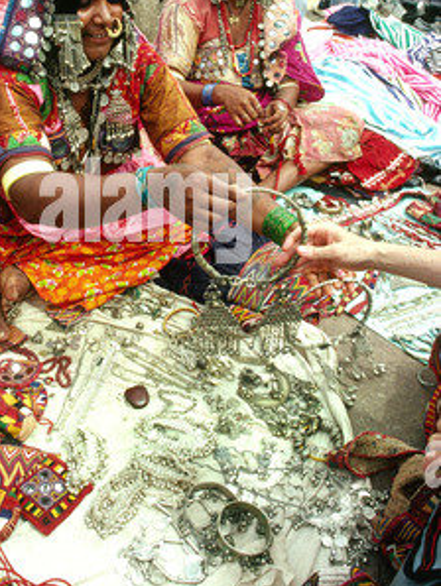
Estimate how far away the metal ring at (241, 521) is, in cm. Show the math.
Endpoints: (244, 501), (244, 561)
Actual size ≈ 16.3 cm
Size in the image = 561 − 501 = 60 px
Focal length ≈ 660 px
Distance from the camera = focal length × actual size ÷ size in the image = 660 × 16.3 ÷ 60 = 179.3 cm
